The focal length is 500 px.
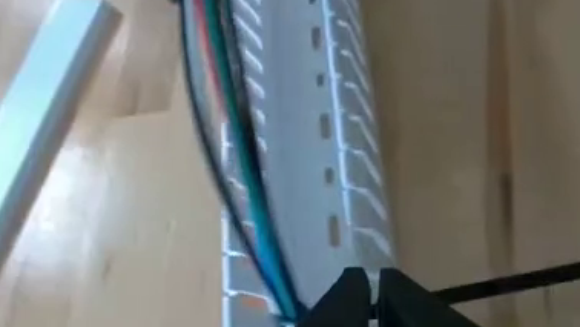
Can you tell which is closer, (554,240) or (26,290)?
(554,240)

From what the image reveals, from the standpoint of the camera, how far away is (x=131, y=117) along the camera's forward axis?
29.6cm

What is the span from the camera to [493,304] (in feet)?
0.55

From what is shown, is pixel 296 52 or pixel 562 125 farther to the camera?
pixel 296 52

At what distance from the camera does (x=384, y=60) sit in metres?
0.23

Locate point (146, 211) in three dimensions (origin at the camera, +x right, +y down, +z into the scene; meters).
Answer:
(-0.074, 0.025, 0.263)

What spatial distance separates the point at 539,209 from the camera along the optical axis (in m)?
0.17

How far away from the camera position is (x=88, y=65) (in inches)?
13.20

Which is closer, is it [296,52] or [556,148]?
[556,148]

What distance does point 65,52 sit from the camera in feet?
1.12

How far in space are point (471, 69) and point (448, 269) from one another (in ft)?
0.28

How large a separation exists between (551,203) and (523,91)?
0.05 meters

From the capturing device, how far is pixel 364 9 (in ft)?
0.81

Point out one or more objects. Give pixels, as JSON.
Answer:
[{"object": "cables", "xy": [230, 126]}]

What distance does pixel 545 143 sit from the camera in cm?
18.2

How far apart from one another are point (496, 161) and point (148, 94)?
0.651ft

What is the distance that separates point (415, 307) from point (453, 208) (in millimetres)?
117

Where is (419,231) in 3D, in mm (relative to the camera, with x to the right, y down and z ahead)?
(51, 27, 191)
